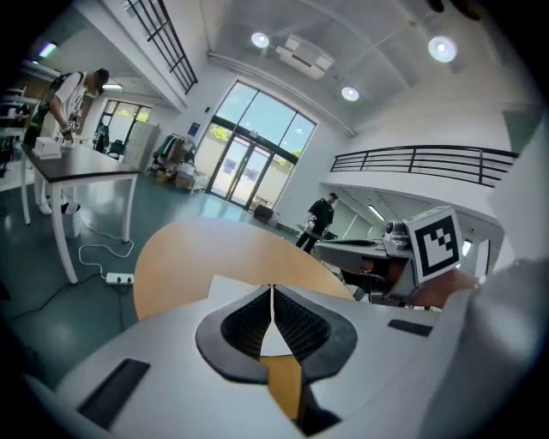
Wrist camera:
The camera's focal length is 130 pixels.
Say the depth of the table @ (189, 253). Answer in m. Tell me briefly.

The camera is separated from the table @ (189, 253) by 0.41 metres.

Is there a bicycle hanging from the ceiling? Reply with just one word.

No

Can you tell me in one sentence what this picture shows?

A wide fisheye view looks past a dark gripper into a bright, high-ceilinged workspace with tables, tall glass doors and a couple of people.

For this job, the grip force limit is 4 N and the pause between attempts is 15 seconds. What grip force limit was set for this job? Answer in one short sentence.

The grip force limit is 4 N.

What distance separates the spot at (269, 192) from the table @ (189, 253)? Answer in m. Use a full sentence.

The table @ (189, 253) lies at a distance from the spot at (269, 192) of about 4.56 metres.

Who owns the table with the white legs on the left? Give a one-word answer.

Unknown

